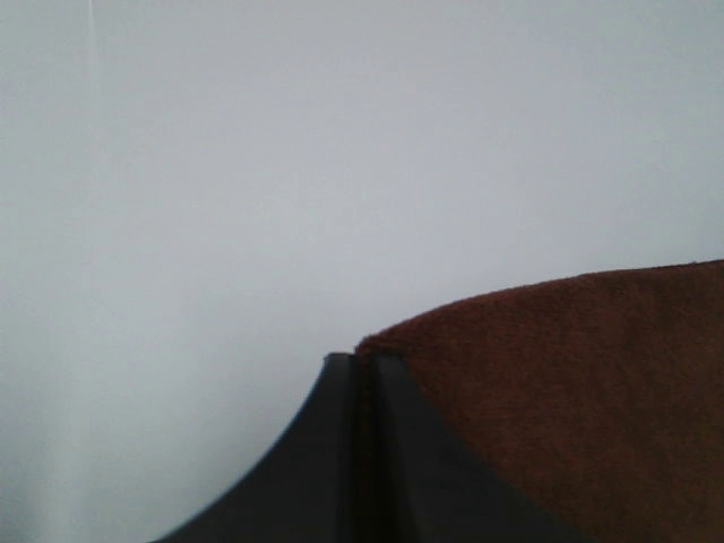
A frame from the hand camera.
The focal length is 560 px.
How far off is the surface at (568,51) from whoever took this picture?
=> 556 millimetres
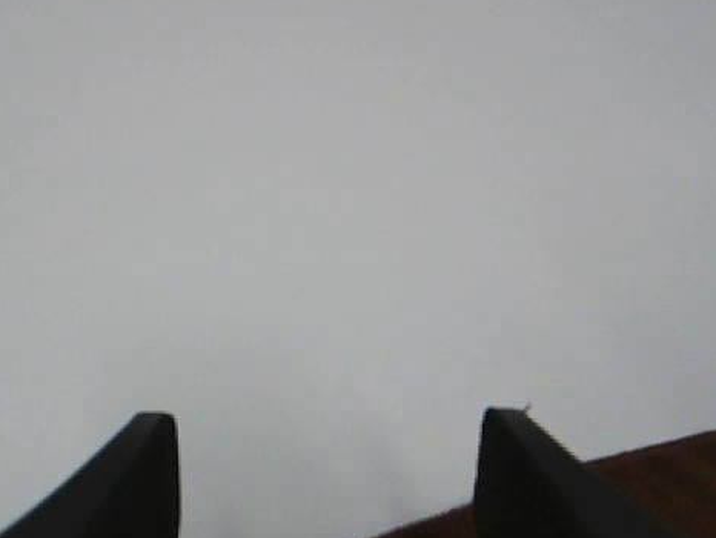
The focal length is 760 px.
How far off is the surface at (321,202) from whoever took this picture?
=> 380 millimetres
